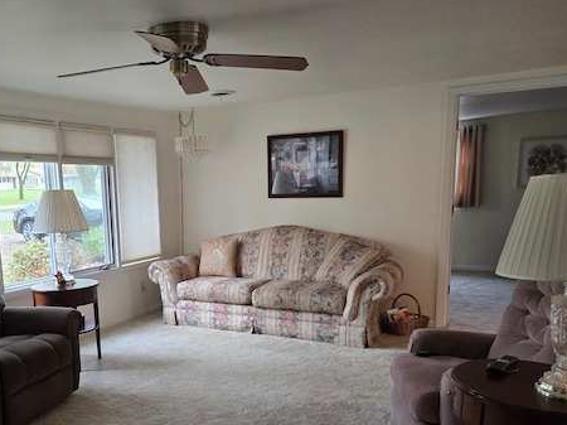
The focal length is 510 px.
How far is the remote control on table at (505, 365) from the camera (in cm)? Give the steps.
Edges: (486, 369), (519, 361)
True span ≈ 13.7 cm
Span in pixels = √((519 − 486)² + (369 − 361)²) = 34 px
Depth = focal length × true span ÷ span in pixels = 510 × 13.7 ÷ 34 = 205.5 cm
